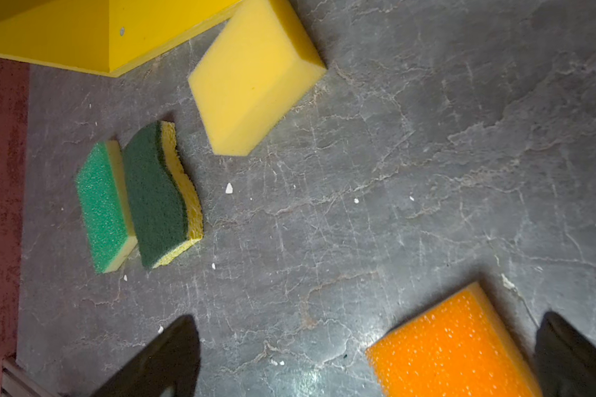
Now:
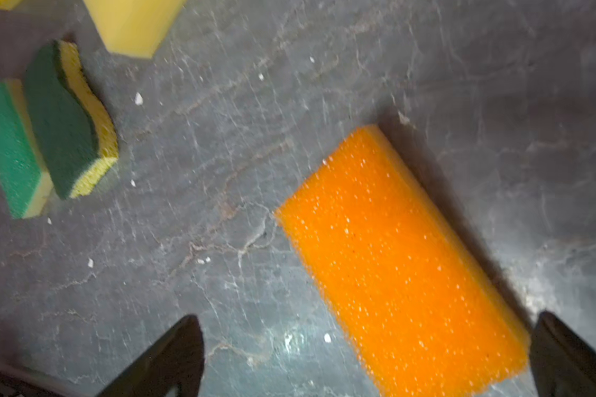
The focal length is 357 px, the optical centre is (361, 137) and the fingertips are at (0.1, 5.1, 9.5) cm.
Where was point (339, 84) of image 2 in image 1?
[439, 230]
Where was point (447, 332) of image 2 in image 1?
out of view
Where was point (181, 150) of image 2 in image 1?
[266, 248]
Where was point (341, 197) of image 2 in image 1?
[442, 358]
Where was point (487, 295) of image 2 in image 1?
out of view
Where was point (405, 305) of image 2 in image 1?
out of view
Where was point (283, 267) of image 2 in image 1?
[361, 395]
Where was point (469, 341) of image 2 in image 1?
out of view
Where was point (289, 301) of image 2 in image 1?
out of view
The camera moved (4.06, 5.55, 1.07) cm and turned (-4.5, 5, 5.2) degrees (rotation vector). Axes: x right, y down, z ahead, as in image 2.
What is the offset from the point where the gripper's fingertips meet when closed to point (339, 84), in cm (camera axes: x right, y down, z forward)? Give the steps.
In image 1: (439, 230)
Lens distortion: small, but non-square pixels can throw off triangulation
Estimated depth ≈ 19.2 cm
Right of the camera ≈ -1.2 cm
Down from the camera ≈ -2.6 cm
From the fingertips = (right, down, depth) - fingertips = (-1.2, -2.6, 19.2) - (0.1, 5.1, 9.5) = (-1.3, -7.7, 9.7) cm
Between the fingers? no
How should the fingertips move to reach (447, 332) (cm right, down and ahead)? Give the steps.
In image 1: out of view, so can't triangulate
Estimated depth ≈ 14.9 cm
Right of the camera ≈ 3.6 cm
Down from the camera ≈ 7.6 cm
From the fingertips = (right, down, depth) - fingertips = (3.6, 7.6, 14.9) - (0.1, 5.1, 9.5) = (3.5, 2.5, 5.4) cm
Between the fingers? no
